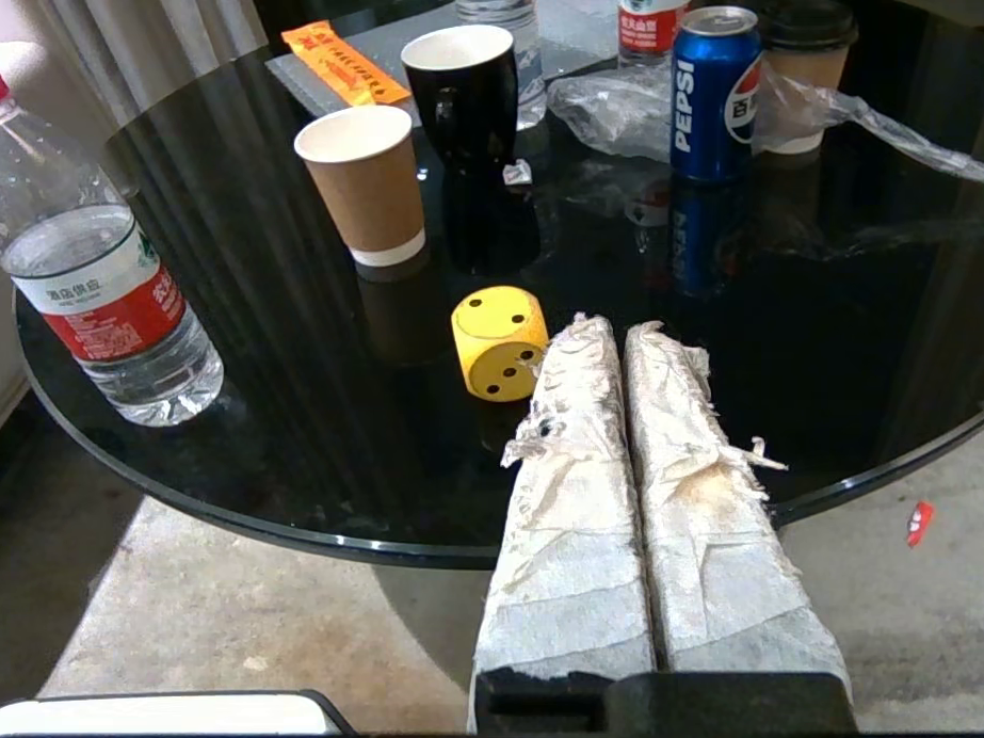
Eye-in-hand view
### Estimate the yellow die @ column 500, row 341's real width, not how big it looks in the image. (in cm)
Around 5.1 cm

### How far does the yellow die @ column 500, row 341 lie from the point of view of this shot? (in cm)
Around 36.9 cm

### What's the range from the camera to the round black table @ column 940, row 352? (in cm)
Around 40.4 cm

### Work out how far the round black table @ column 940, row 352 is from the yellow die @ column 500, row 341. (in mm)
Around 261 mm

